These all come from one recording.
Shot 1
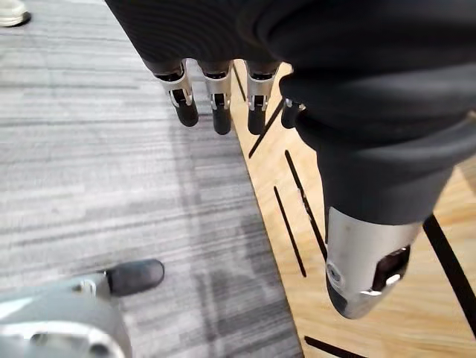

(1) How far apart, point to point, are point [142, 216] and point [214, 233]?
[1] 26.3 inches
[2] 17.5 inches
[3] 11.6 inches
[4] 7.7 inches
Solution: 4
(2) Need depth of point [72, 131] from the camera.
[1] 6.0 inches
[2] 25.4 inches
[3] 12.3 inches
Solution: 2
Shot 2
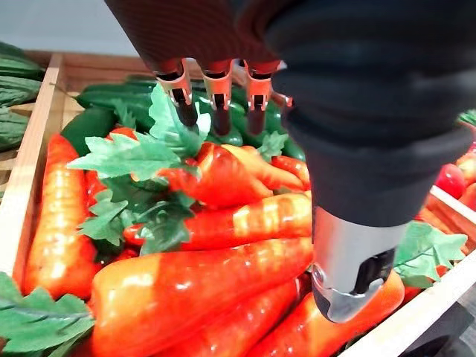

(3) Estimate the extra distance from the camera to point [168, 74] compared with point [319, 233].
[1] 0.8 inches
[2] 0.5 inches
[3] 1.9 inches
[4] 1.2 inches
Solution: 3
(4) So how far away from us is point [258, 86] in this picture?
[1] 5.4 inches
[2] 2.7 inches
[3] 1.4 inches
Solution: 1
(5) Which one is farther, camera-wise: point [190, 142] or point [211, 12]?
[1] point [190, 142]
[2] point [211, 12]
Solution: 1
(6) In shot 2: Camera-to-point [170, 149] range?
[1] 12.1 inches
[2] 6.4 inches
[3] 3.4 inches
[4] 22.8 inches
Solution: 2
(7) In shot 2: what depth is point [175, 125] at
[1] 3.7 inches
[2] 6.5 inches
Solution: 2
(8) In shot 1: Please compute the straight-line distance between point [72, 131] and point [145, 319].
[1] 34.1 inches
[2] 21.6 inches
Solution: 2
